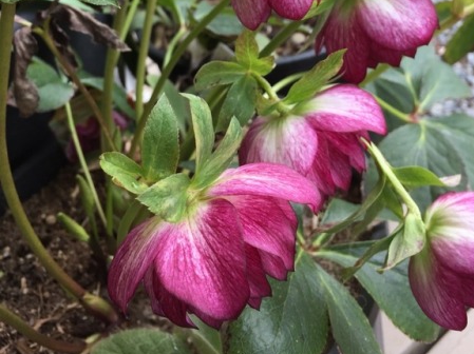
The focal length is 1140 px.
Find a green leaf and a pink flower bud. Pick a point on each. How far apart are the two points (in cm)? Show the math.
Green leaf: pixel (389, 291), depth ~ 45.7 cm
Pink flower bud: pixel (463, 256), depth ~ 35.9 cm
Gap across the image ~ 3.6 cm
Depth gap = 45.7 - 35.9 = 9.8 cm
Distance = sqrt(gap across the image**2 + depth gap**2) = sqrt(3.6**2 + 9.8**2) = 10.4 cm
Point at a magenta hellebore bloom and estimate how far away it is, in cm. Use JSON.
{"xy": [216, 247], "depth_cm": 32.4}
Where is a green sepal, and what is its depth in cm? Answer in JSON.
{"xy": [159, 142], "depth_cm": 34.8}
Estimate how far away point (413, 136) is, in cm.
54.5
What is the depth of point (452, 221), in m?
0.37
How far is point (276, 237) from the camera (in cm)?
33.2
